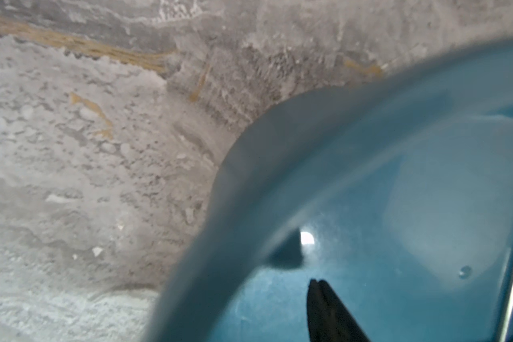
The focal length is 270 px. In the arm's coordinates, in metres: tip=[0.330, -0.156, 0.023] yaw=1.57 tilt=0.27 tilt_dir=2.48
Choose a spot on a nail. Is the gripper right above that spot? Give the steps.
Nail: pixel (506, 314)
Where the gripper would land: (253, 284)
Offset right in the picture ≈ 0.117 m
Offset up in the picture ≈ -0.032 m
Picture right, in the arm's axes = (cos(yaw), sin(yaw)) = (cos(1.57), sin(1.57)) = (0.001, 1.000)
Picture up, in the arm's axes = (-sin(yaw), cos(yaw)) = (-1.000, 0.001)
Move = offset right × picture right + offset up × picture up = 0.117 × (0.001, 1.000) + (-0.032) × (-1.000, 0.001) = (0.032, 0.117) m
New position = tip + move = (0.330, -0.156) + (0.032, 0.117) = (0.362, -0.039) m
Distance to move = √(0.032² + 0.117²) = 0.121 m
Lined up (within 0.02 m)? 0.121 ≥ 0.02, so no
